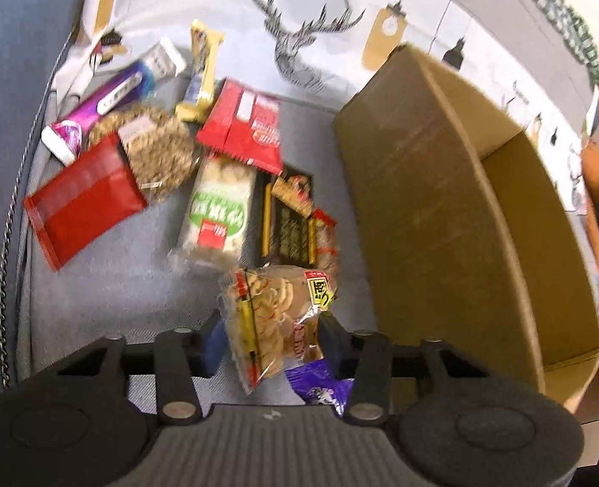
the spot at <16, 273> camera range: 13.2 cm
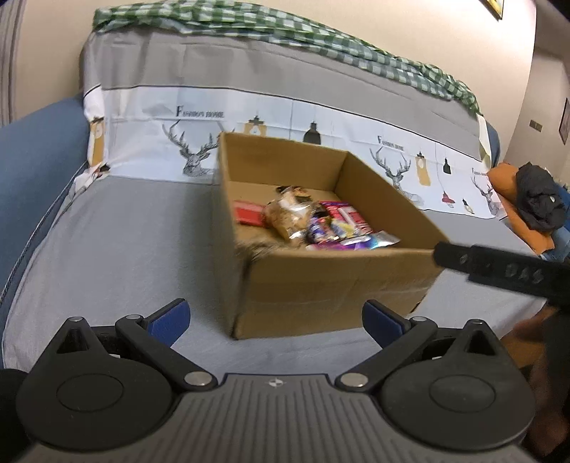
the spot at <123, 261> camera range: 33.1 cm
